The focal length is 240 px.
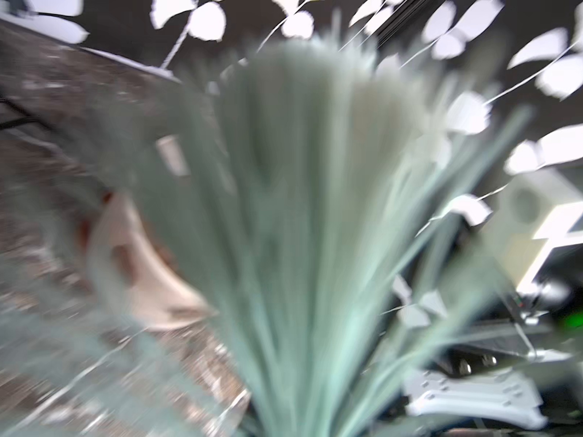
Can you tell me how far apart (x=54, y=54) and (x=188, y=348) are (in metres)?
0.49

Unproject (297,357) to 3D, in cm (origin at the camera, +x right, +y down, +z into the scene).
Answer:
(0.2, 4.2, 8.0)

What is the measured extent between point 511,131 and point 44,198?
0.91 metres

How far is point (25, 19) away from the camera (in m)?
0.40

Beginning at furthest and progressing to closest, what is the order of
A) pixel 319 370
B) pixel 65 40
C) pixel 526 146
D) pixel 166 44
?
pixel 526 146
pixel 166 44
pixel 65 40
pixel 319 370

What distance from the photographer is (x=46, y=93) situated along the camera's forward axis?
378mm

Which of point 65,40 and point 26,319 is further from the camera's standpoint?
point 65,40

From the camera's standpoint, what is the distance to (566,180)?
0.14 meters

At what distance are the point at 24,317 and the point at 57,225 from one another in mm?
103

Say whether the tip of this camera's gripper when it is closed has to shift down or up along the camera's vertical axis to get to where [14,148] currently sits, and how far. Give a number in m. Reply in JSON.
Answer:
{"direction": "up", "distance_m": 0.133}

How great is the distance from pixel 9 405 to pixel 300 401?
0.35 metres

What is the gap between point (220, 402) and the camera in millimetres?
374

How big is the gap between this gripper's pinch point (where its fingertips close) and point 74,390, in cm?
32.5

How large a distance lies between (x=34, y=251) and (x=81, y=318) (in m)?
0.09

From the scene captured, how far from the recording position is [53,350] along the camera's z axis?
0.28 metres

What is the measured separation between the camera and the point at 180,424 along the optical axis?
1.086ft

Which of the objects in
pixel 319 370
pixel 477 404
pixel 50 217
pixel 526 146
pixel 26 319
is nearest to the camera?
pixel 319 370

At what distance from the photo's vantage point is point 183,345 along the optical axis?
37.1cm

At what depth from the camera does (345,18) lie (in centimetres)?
63.0

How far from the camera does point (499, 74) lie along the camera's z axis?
57.5 centimetres

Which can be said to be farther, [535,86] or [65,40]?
[535,86]

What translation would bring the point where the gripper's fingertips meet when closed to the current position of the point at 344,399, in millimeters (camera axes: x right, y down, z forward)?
(26, 47, 42)

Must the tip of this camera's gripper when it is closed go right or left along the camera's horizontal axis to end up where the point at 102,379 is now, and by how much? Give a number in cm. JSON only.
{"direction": "left", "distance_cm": 22.2}

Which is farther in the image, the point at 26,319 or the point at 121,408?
the point at 121,408

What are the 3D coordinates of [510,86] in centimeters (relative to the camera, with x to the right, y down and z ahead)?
(53.2, -30.0, 56.4)

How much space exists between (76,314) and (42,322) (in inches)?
1.12

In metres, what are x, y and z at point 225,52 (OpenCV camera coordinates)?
(-0.157, -0.373, 0.586)
